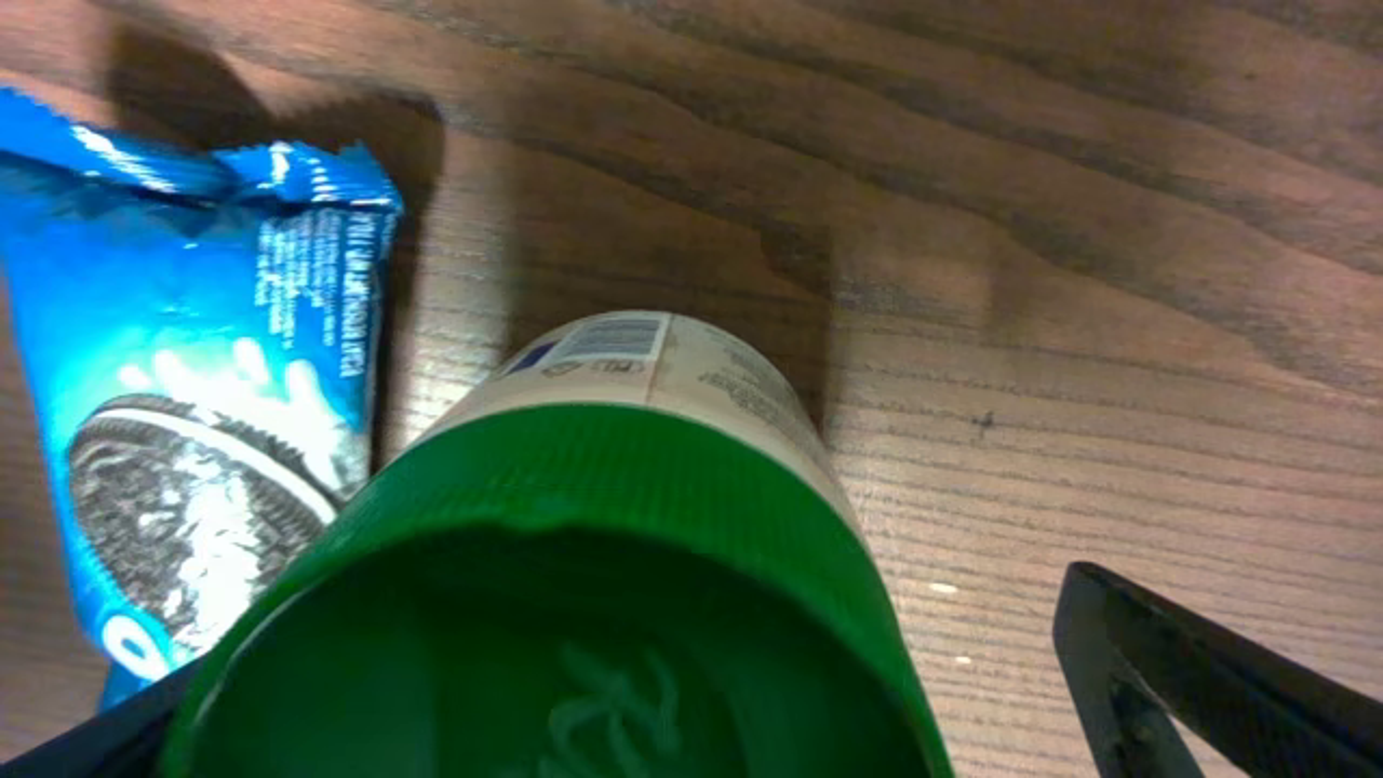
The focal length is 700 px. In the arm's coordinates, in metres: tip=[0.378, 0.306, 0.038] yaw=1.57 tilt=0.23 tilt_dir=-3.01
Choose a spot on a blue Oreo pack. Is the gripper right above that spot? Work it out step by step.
Blue Oreo pack: pixel (195, 260)
Spot straight below the gripper: (692, 514)
Offset right in the picture ≈ -0.074 m
Offset up in the picture ≈ 0.051 m
Picture right, in the arm's axes = (cos(yaw), sin(yaw)) = (cos(1.57), sin(1.57)) = (0.001, 1.000)
Picture up, in the arm's axes = (-sin(yaw), cos(yaw)) = (-1.000, 0.001)
Move = offset right × picture right + offset up × picture up = -0.074 × (0.001, 1.000) + 0.051 × (-1.000, 0.001) = (-0.051, -0.074) m
New position = tip + move = (0.378, 0.306) + (-0.051, -0.074) = (0.327, 0.232) m
Distance to move = √((-0.051)² + (-0.074)²) = 0.090 m
Lined up (within 0.02 m)? 0.090 ≥ 0.02, so no
